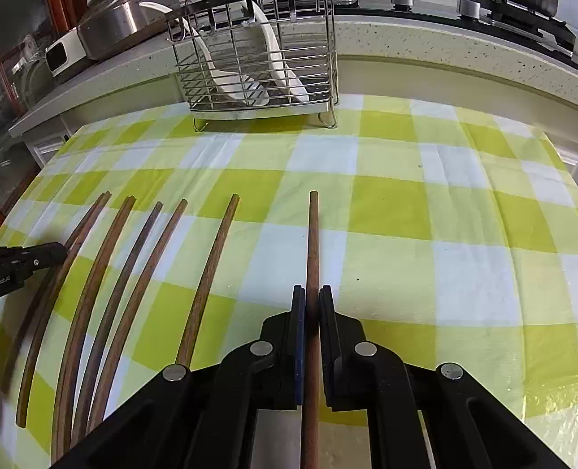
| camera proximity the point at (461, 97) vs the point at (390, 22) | the point at (390, 22) |
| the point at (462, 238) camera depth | 0.160 m |
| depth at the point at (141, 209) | 0.225 m |
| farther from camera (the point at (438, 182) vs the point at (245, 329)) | the point at (438, 182) |
